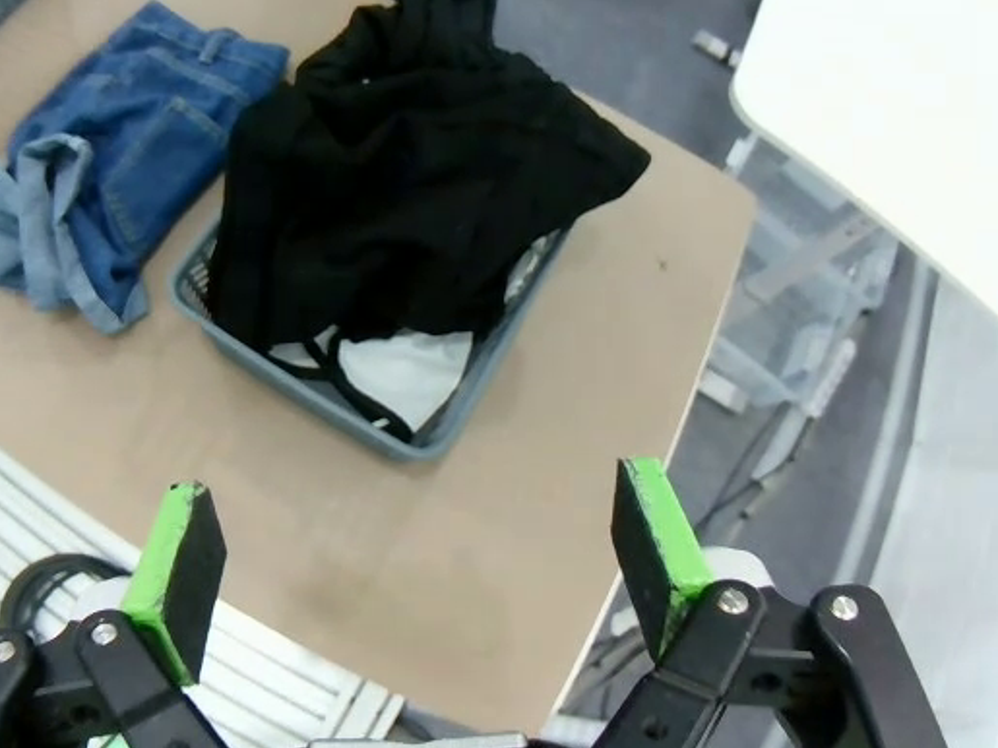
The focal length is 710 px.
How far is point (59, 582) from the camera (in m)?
0.599
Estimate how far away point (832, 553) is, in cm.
151.6
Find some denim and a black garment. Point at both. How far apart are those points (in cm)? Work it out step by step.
Denim: pixel (121, 150), depth ≈ 55.6 cm
Black garment: pixel (396, 179), depth ≈ 49.3 cm
Offset across the image ≈ 25.1 cm
Depth offset = 55.6 − 49.3 = 6.3 cm
Distance = √(offset across the image² + depth offset²) = √(25.1² + 6.3²) = 25.9 cm
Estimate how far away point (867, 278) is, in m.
1.690
